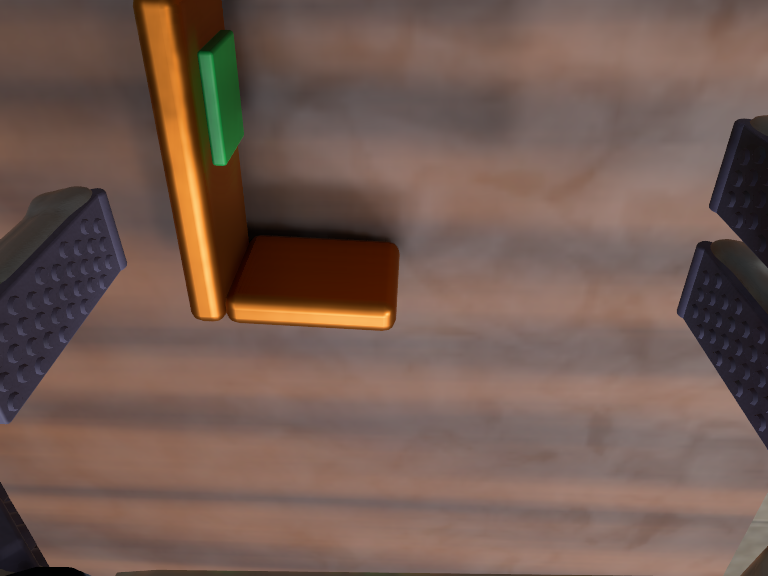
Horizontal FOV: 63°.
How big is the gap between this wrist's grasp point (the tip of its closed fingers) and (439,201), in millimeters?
81

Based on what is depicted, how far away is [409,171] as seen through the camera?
0.202m

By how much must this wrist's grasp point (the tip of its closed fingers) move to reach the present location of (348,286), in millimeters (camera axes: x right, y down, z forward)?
(-15, 13, 63)

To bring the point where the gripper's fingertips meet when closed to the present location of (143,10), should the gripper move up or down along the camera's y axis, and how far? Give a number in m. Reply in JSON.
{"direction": "up", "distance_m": 0.048}

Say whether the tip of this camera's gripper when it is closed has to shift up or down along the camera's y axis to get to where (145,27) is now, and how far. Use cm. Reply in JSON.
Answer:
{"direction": "up", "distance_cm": 4.6}

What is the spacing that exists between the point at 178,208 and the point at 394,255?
0.072 m

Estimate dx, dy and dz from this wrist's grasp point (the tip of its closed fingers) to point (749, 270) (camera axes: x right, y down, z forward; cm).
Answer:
(6.5, 1.0, -1.1)

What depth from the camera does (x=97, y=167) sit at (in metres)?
0.207

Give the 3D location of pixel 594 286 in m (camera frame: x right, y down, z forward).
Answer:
(0.076, -0.001, 0.225)

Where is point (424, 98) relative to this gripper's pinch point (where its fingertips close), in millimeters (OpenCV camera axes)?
(8, -44, 58)

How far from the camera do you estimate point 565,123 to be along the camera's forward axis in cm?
19.0

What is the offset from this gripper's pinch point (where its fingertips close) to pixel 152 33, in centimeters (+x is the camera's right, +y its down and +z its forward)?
(-5.7, -4.4, 1.2)

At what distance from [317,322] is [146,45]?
0.286 feet

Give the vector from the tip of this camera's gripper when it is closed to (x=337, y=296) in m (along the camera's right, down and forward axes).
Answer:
(-0.018, 0.016, 0.059)

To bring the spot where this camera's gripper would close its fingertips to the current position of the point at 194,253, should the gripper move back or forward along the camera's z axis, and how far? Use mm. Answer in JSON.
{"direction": "forward", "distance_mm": 47}

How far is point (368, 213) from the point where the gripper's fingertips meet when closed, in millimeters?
83

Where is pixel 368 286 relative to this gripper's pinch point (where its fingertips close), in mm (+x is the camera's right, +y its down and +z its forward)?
(-9, 13, 63)

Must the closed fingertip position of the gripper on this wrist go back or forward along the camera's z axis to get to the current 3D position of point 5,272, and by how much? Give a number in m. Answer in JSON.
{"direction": "back", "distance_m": 0.030}

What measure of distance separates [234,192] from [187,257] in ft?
0.093

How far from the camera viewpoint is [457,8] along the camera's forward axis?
0.566 feet
